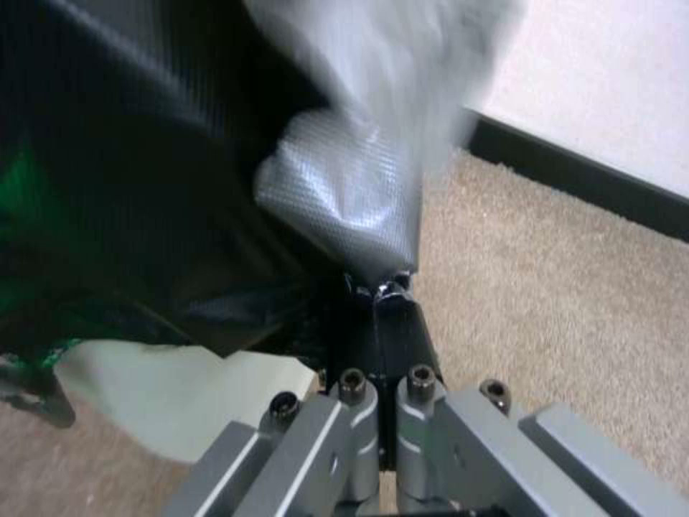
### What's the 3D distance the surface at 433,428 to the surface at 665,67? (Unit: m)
0.536

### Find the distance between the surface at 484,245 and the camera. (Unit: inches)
18.2

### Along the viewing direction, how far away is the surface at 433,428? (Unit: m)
0.084

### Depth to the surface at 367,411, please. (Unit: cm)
8.7

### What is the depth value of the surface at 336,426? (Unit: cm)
7.8

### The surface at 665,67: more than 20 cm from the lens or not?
yep

